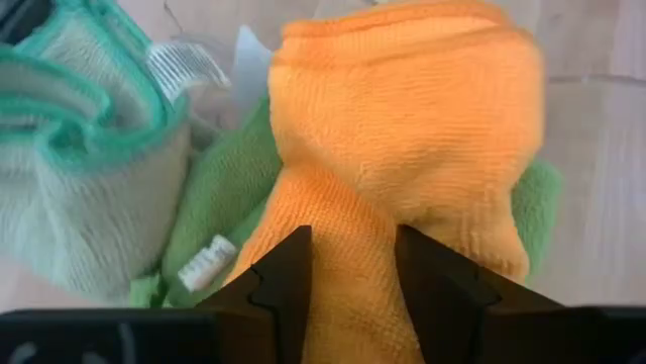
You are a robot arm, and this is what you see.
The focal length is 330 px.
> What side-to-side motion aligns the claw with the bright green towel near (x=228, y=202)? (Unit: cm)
The lateral shift required before the jaws line up with the bright green towel near (x=228, y=202) is 4.8cm left.
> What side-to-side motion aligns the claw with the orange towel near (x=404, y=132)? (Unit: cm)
The lateral shift required before the jaws line up with the orange towel near (x=404, y=132) is 1.2cm right.
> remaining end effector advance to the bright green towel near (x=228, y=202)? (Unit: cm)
The axial distance from the jaws to the bright green towel near (x=228, y=202) is 1.8cm.
